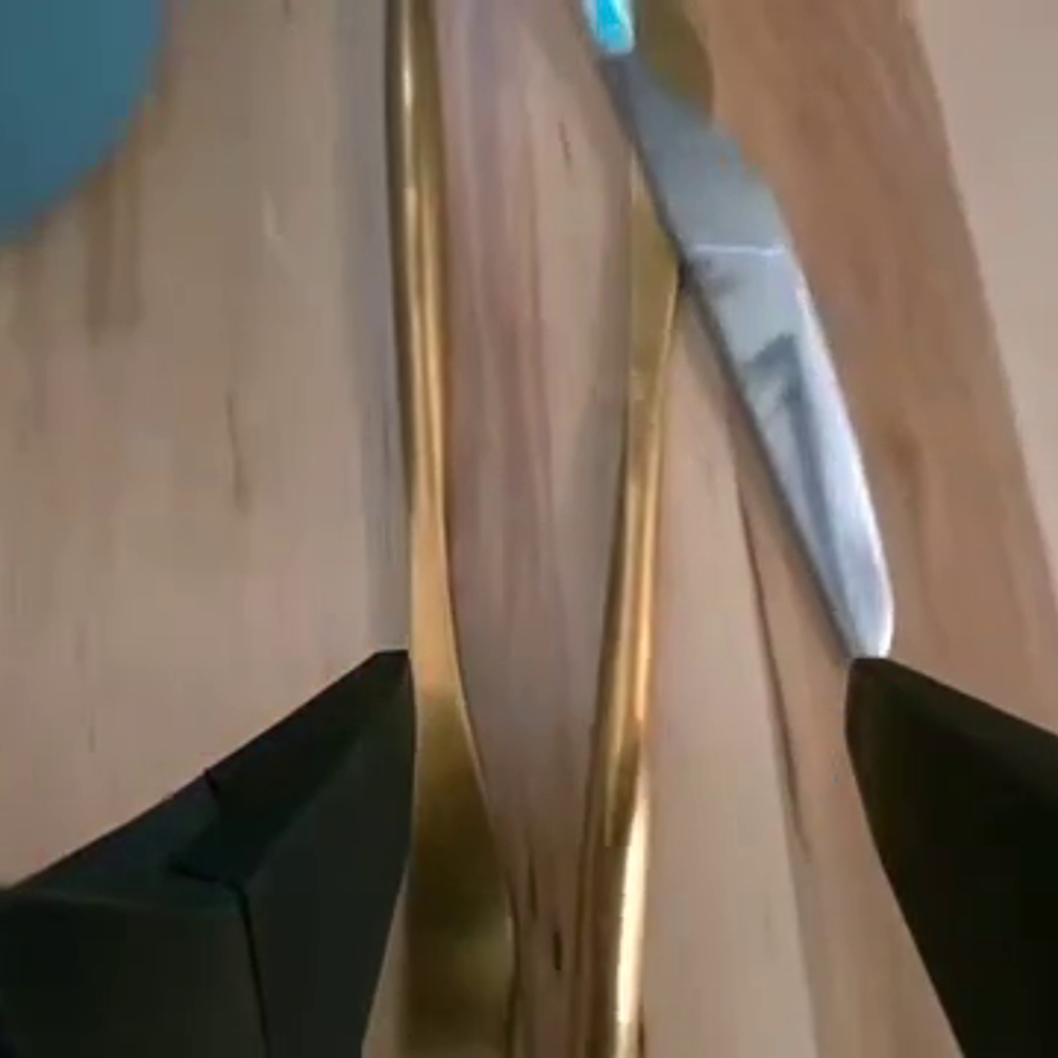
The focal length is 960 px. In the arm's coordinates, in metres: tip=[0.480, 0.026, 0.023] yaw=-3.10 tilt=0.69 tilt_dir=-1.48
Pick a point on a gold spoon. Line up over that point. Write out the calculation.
Gold spoon: pixel (462, 927)
Going straight down, the gripper lands at: (650, 721)
Gap right in the image ≈ -0.026 m
Gap up in the image ≈ -0.027 m
Image right, in the arm's axes = (cos(yaw), sin(yaw)) = (cos(-3.10), sin(-3.10)) = (-0.999, -0.042)
Image up, in the arm's axes = (-sin(yaw), cos(yaw)) = (0.042, -0.999)
Move = gap right × image right + gap up × image up = -0.026 × (-0.999, -0.042) + (-0.027) × (0.042, -0.999) = (0.025, 0.028) m
Target = tip + move = (0.480, 0.026) + (0.025, 0.028) = (0.505, 0.054) m
Length of the move = √(0.025² + 0.028²) = 0.038 m
Lined up before moving (within 0.02 m)? 0.038 ≥ 0.02, so no
